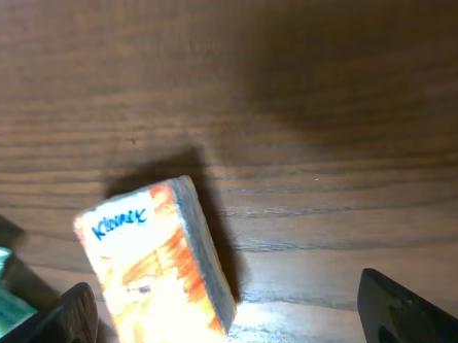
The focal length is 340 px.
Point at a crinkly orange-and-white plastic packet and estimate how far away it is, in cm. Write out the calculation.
Position in the image: (142, 233)
Edges: (104, 292), (215, 253)
Span in pixels = √((215 − 104)² + (292 − 253)²) = 118 px
Physical span ≈ 5.2 cm
Depth = focal length × physical span ÷ span in pixels = 340 × 5.2 ÷ 118 = 15.0 cm
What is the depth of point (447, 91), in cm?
13.9
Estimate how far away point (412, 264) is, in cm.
14.9
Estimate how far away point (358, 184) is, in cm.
15.0
